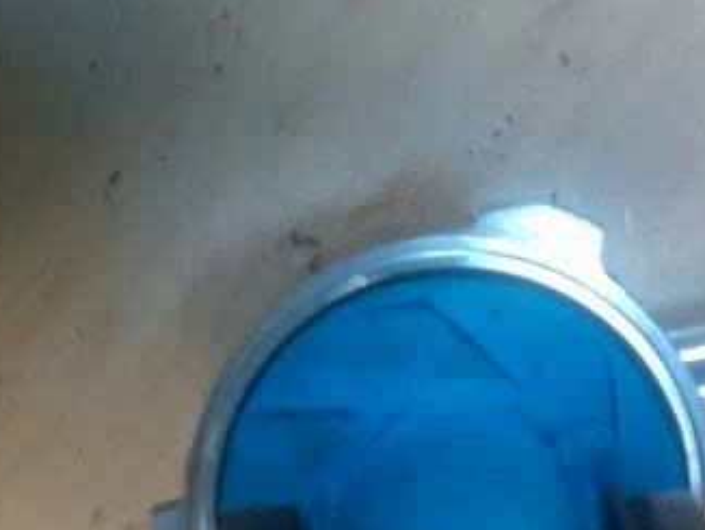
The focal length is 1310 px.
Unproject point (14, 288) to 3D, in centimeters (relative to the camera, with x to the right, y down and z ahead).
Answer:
(-4.5, 0.3, 17.8)

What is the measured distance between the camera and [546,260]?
0.15 metres

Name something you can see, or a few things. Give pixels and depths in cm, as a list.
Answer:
- metal holder (340, 280): 14.9 cm
- wooden table (81, 81): 17.8 cm
- blue tamper (448, 448): 12.2 cm

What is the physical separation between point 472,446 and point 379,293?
0.03 metres

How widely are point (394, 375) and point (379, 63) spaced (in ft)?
0.20

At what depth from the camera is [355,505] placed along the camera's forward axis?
0.12 metres

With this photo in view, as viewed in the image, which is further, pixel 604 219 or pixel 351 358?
pixel 604 219

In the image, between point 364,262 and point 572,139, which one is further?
point 572,139

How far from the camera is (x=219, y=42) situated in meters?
0.18

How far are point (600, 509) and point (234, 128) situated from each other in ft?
0.28

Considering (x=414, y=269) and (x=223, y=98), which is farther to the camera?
(x=223, y=98)

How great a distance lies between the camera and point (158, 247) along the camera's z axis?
0.18 m

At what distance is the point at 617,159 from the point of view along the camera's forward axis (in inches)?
7.27

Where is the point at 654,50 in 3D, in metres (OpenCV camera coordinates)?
(0.042, -0.030, 0.184)

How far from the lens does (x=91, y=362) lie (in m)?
0.18

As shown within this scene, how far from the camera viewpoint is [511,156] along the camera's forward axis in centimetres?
18.3

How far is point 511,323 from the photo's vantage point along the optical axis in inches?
5.55

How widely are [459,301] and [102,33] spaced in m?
0.07
